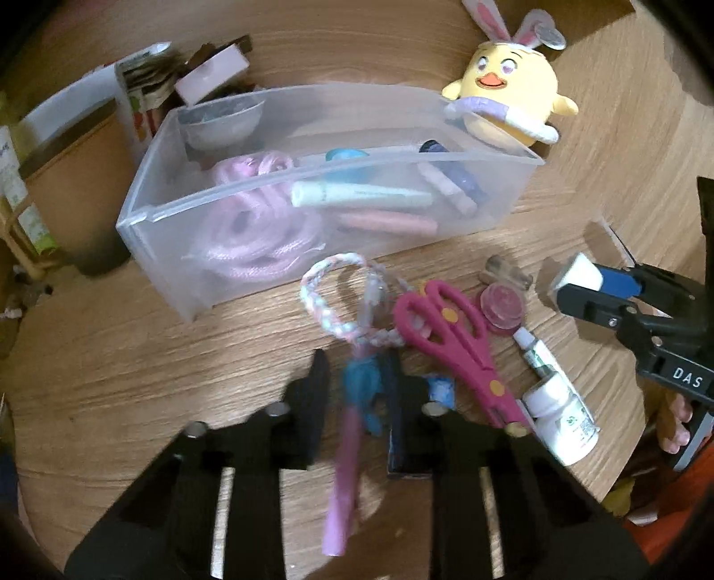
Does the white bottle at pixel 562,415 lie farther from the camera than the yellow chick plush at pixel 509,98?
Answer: No
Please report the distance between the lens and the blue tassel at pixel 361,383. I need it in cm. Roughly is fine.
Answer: Around 12 cm.
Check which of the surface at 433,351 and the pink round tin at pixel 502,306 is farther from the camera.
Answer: The pink round tin at pixel 502,306.
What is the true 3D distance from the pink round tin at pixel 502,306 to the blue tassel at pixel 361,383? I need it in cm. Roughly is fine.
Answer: 10 cm or so.
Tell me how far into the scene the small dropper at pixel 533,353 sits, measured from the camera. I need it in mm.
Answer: It's about 131 mm away.
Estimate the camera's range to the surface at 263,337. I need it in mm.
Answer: Approximately 137 mm.
